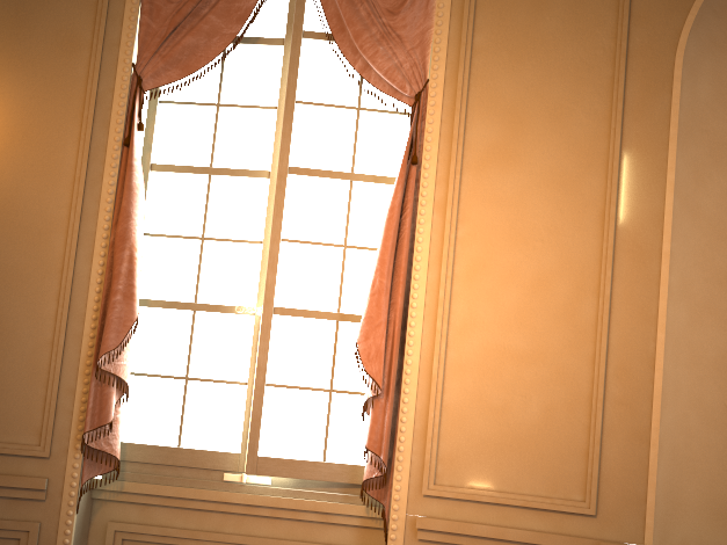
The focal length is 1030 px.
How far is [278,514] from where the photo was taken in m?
4.38

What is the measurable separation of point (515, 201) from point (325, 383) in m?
1.12

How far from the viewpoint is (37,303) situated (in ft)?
14.3

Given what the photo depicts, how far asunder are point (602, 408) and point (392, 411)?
84 cm

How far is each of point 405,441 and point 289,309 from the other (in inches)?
30.9

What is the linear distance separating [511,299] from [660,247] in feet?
2.00

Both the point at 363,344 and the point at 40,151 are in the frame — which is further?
the point at 40,151

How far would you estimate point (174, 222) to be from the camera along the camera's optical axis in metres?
4.68

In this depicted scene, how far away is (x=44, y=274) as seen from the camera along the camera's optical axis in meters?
4.38

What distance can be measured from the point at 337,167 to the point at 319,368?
0.89m

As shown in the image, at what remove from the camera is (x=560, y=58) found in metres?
4.12

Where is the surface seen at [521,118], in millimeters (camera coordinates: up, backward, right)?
(619, -4156, 637)

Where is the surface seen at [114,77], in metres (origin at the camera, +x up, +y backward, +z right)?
(0.85, -4.53, -1.08)

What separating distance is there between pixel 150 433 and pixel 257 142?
4.55 feet

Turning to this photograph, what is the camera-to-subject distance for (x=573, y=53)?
13.5 feet

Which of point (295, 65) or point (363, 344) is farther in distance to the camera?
point (295, 65)

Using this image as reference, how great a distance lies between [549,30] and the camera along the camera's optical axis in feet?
13.7

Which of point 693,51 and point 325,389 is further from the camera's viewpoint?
point 325,389

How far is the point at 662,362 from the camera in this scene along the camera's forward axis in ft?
12.1

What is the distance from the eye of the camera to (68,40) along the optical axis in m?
4.53

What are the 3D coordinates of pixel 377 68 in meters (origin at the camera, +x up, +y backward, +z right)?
(0.86, -4.39, 0.06)
